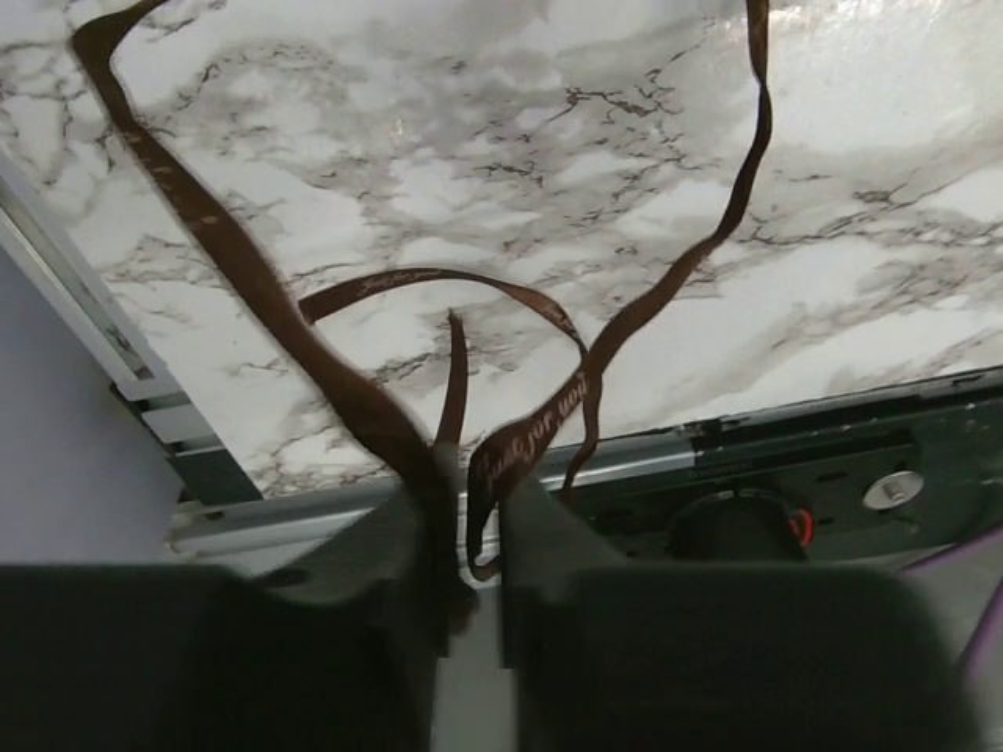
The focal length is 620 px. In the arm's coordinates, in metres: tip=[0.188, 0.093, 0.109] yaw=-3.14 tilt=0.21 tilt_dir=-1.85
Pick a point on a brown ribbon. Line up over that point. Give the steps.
Brown ribbon: at (234, 268)
Spot straight below the gripper: (472, 266)
Offset right in the image: about -0.086 m
Offset up in the image: about 0.003 m
Image right, in the arm's axes = (cos(yaw), sin(yaw)) = (cos(-3.14), sin(-3.14)) = (-1.000, -0.002)
Image up, in the arm's axes = (-sin(yaw), cos(yaw)) = (0.002, -1.000)
Move = offset right * image right + offset up * image up = -0.086 * (-1.000, -0.002) + 0.003 * (0.002, -1.000) = (0.086, -0.003) m
New position = tip + move = (0.188, 0.093) + (0.086, -0.003) = (0.274, 0.090) m
Distance to move = sqrt(0.086^2 + (-0.003)^2) = 0.086 m
Already lined up (within 0.02 m)? 0.086 >= 0.02, so no
